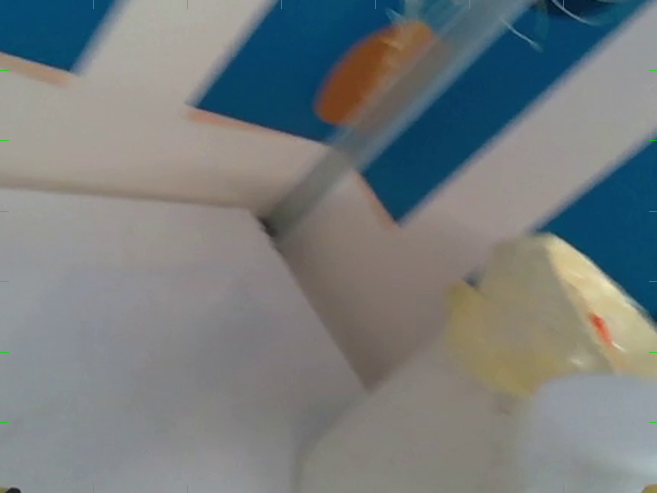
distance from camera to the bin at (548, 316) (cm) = 38.3
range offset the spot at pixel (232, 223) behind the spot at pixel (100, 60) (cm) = 27.1
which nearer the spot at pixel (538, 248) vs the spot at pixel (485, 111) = spot at pixel (538, 248)
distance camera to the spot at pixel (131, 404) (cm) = 46.7
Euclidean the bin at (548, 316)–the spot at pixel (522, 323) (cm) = 1.8
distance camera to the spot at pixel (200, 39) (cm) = 53.1
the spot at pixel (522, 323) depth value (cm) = 39.3
